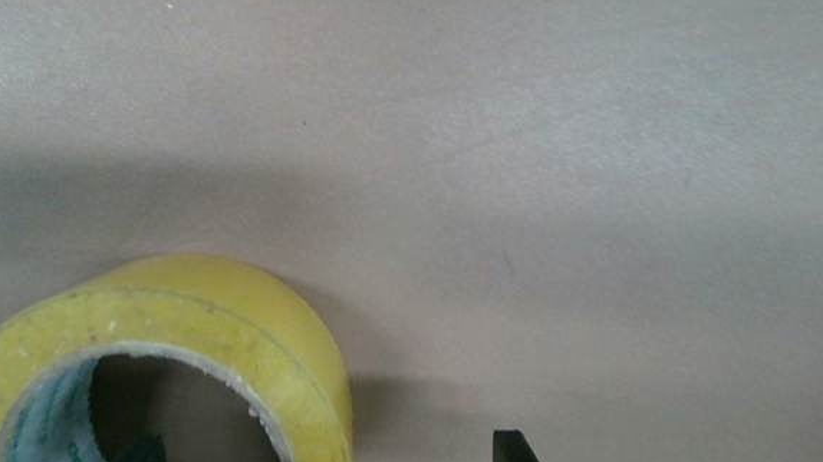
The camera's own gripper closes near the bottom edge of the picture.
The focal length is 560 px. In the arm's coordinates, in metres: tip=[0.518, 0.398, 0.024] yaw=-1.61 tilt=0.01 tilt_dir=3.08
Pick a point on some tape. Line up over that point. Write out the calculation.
Tape: at (13, 454)
Spot straight below the gripper: (330, 442)
Error right in the image ≈ -0.077 m
Error up in the image ≈ 0.010 m (measured parallel to the ground, though from here the point appears below the landing spot)
Image right, in the arm's axes = (cos(yaw), sin(yaw)) = (cos(-1.61), sin(-1.61)) = (-0.039, -0.999)
Image up, in the arm's axes = (-sin(yaw), cos(yaw)) = (0.999, -0.039)
Move = error right × image right + error up × image up = -0.077 × (-0.039, -0.999) + 0.010 × (0.999, -0.039) = (0.013, 0.077) m
Target = tip + move = (0.518, 0.398) + (0.013, 0.077) = (0.531, 0.475) m
Length of the move = √(0.013² + 0.077²) = 0.078 m
Lined up before moving (within 0.02 m)? 0.078 ≥ 0.02, so no
